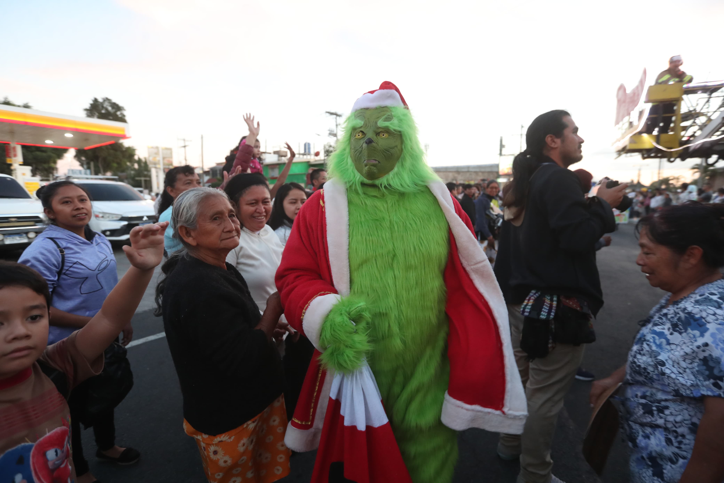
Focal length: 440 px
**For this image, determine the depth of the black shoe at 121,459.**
Relative to the camera, the black shoe at 121,459 sits at a depth of 219.3 centimetres.

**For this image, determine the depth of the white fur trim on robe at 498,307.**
Relative to the camera, the white fur trim on robe at 498,307 sits at a depth of 142.8 centimetres.

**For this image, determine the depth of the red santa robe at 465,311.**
Relative to the camera, the red santa robe at 465,311 sits at a depth of 143.4 centimetres.

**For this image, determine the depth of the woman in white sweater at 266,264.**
Relative to the camera, the woman in white sweater at 266,264 sits at a depth of 204.3 centimetres.

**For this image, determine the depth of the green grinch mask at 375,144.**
Relative to the camera, the green grinch mask at 375,144 sits at a depth of 142.8 centimetres.

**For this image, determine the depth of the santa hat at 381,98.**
Relative to the camera, the santa hat at 381,98 sits at a depth of 148.6 centimetres.

